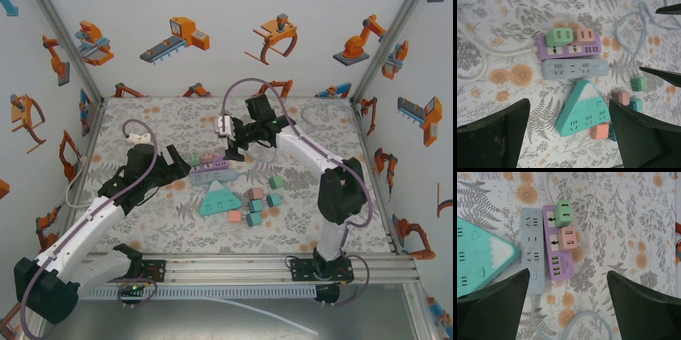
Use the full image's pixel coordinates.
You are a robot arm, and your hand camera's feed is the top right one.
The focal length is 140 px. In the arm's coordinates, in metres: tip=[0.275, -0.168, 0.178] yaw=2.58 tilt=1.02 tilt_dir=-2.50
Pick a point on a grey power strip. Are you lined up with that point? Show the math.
Grey power strip: at (574, 68)
Where the gripper would land if lowered straight down: (530, 96)
Offset right in the picture ≈ 0.090 m
Offset up in the picture ≈ 0.061 m
Picture right, in the arm's axes = (cos(yaw), sin(yaw)) = (cos(2.58), sin(2.58)) = (-0.846, 0.533)
Picture up, in the arm's axes = (-sin(yaw), cos(yaw)) = (-0.533, -0.846)
Move = offset right × picture right + offset up × picture up = 0.090 × (-0.846, 0.533) + 0.061 × (-0.533, -0.846) = (-0.109, -0.004) m
Goal = tip + move = (0.275, -0.168) + (-0.109, -0.004) = (0.166, -0.172) m
Length of the move = √((-0.109)² + (-0.004)²) = 0.109 m
Lined up (within 0.02 m)? 0.109 ≥ 0.02, so no
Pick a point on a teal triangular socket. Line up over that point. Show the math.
Teal triangular socket: at (584, 106)
Where the gripper would land if lowered straight down: (530, 96)
Offset right in the picture ≈ 0.113 m
Offset up in the picture ≈ -0.026 m
Picture right, in the arm's axes = (cos(yaw), sin(yaw)) = (cos(2.58), sin(2.58)) = (-0.846, 0.533)
Picture up, in the arm's axes = (-sin(yaw), cos(yaw)) = (-0.533, -0.846)
Move = offset right × picture right + offset up × picture up = 0.113 × (-0.846, 0.533) + (-0.026) × (-0.533, -0.846) = (-0.082, 0.082) m
Goal = tip + move = (0.275, -0.168) + (-0.082, 0.082) = (0.193, -0.086) m
Length of the move = √((-0.082)² + 0.082²) = 0.116 m
Lined up before the move (within 0.02 m)? 0.116 ≥ 0.02, so no
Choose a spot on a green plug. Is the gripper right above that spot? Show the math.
Green plug: at (558, 36)
Where the gripper would land if lowered straight down: (530, 96)
Offset right in the picture ≈ 0.028 m
Offset up in the picture ≈ 0.106 m
Picture right, in the arm's axes = (cos(yaw), sin(yaw)) = (cos(2.58), sin(2.58)) = (-0.846, 0.533)
Picture up, in the arm's axes = (-sin(yaw), cos(yaw)) = (-0.533, -0.846)
Move = offset right × picture right + offset up × picture up = 0.028 × (-0.846, 0.533) + 0.106 × (-0.533, -0.846) = (-0.080, -0.075) m
Goal = tip + move = (0.275, -0.168) + (-0.080, -0.075) = (0.195, -0.243) m
Length of the move = √((-0.080)² + (-0.075)²) = 0.110 m
Lined up (within 0.02 m)? 0.110 ≥ 0.02, so no
